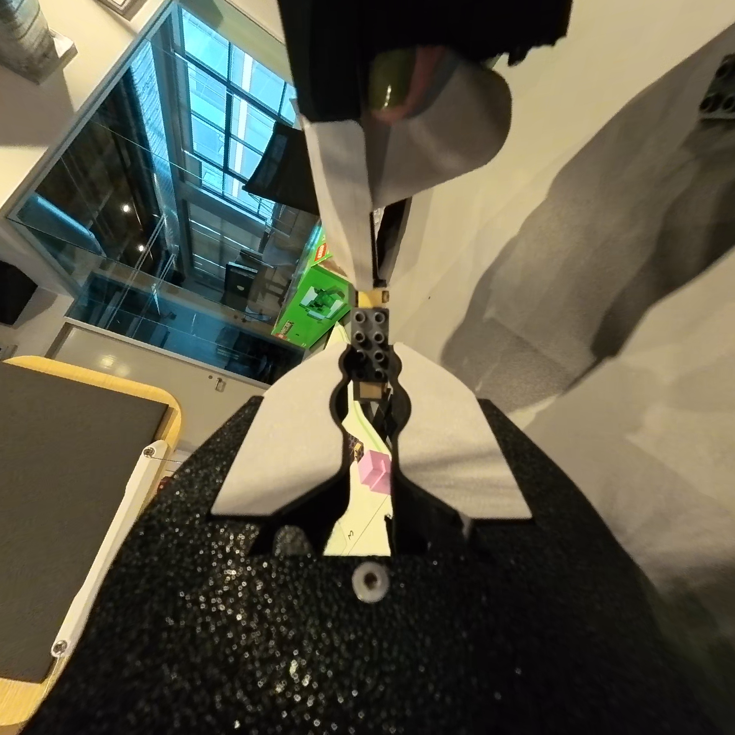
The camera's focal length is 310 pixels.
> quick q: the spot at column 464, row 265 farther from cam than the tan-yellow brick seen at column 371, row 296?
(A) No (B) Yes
B
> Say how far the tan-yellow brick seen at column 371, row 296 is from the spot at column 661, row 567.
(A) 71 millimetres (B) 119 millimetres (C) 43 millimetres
B
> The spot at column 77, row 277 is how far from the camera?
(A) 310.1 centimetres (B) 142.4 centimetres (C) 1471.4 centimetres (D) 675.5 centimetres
A
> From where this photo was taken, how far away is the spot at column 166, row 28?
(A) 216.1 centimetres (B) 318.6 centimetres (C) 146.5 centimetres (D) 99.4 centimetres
B
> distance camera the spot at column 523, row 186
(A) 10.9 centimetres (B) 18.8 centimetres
B
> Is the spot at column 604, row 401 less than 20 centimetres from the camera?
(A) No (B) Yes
B
